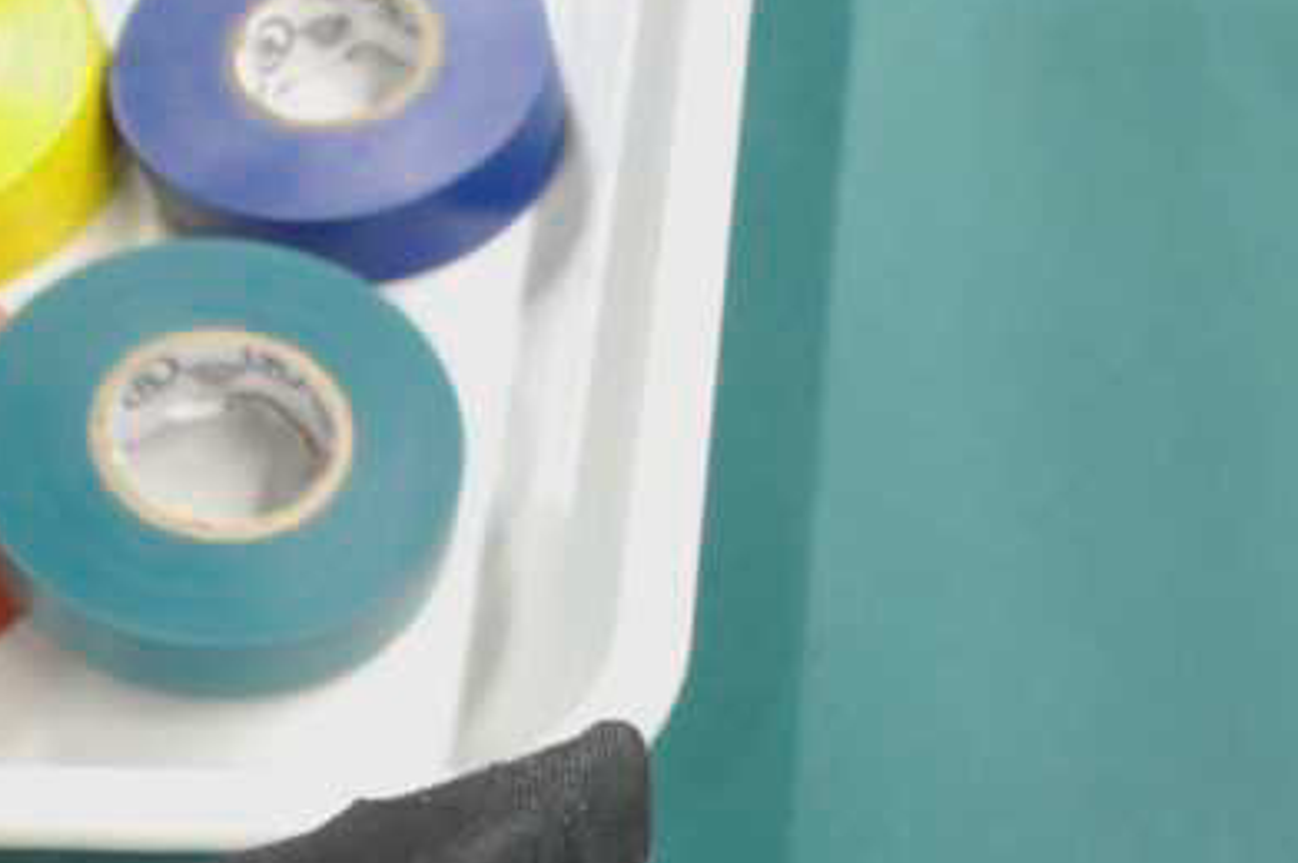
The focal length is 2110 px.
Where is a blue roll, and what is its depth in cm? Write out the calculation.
Pixel: (336, 81)
Opposite edges: (114, 94), (562, 94)
Size in the image = 562 − 114 = 448 px
Real size ≈ 7.5 cm
Distance = focal length × real size / size in the image = 2110 × 7.5 / 448 = 35.3 cm
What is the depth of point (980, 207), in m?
0.37
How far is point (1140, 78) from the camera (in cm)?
38.9
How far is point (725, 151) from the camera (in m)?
0.33
